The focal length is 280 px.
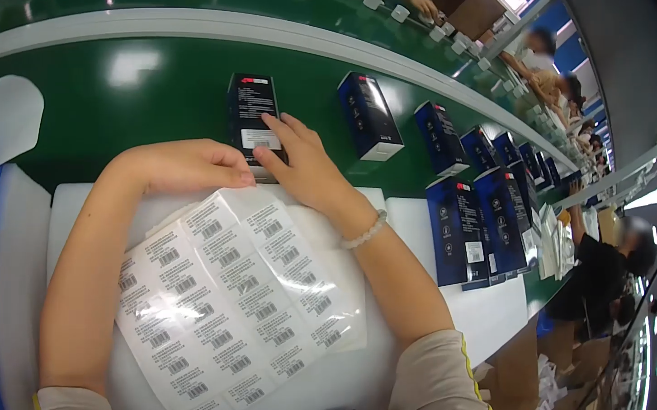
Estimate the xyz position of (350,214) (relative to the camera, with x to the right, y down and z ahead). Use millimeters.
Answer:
(24, 11, 301)

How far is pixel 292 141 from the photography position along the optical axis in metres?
0.328

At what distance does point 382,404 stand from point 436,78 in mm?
889

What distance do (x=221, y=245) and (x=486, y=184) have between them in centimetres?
41.4

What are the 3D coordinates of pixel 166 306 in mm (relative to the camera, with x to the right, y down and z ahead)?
(-150, 98, 219)

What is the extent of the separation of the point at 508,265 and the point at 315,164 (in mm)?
352

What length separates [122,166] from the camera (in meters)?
0.181

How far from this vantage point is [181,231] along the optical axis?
0.245 metres

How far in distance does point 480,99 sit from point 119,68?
4.970 ft

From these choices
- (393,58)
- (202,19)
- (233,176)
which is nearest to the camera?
(233,176)

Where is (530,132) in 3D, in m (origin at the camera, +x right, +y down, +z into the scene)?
(1.106, -0.375, 1.166)

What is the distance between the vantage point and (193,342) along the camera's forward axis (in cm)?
21.8

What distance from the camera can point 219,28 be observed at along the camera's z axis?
45.4cm

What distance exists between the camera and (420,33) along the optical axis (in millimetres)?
973

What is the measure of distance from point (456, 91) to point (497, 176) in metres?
0.591

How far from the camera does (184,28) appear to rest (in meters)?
0.423

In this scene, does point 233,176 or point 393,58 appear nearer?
point 233,176

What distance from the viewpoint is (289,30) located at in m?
0.524

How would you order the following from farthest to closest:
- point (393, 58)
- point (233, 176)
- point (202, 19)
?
point (393, 58) > point (202, 19) > point (233, 176)

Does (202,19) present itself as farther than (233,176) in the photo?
Yes

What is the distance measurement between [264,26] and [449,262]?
1.869 feet

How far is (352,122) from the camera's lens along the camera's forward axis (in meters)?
0.502
